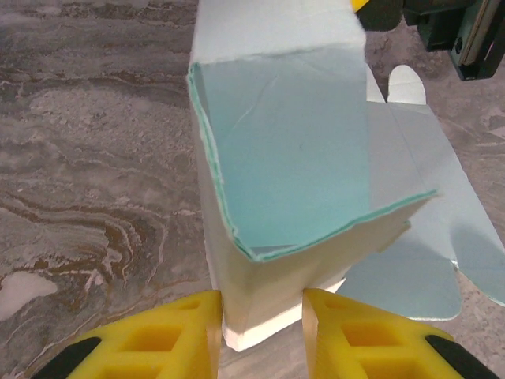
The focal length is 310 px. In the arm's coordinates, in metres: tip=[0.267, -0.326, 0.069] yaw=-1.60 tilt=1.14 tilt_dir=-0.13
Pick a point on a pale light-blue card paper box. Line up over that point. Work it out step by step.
Pale light-blue card paper box: pixel (298, 204)
Spot straight below the gripper: (260, 306)
Offset right in the picture ≈ 0.000 m
Offset up in the picture ≈ 0.008 m
Picture right, in the arm's axes = (cos(yaw), sin(yaw)) = (cos(-1.60), sin(-1.60)) = (-0.029, -1.000)
Picture up, in the arm's axes = (-sin(yaw), cos(yaw)) = (1.000, -0.029)
Move = offset right * picture right + offset up * picture up = 0.000 * (-0.029, -1.000) + 0.008 * (1.000, -0.029) = (0.008, 0.000) m
Goal = tip + move = (0.267, -0.326) + (0.008, 0.000) = (0.275, -0.326) m
Length of the move = sqrt(0.008^2 + 0.000^2) = 0.008 m
Already lined up (within 0.02 m)? 0.008 < 0.02, so yes
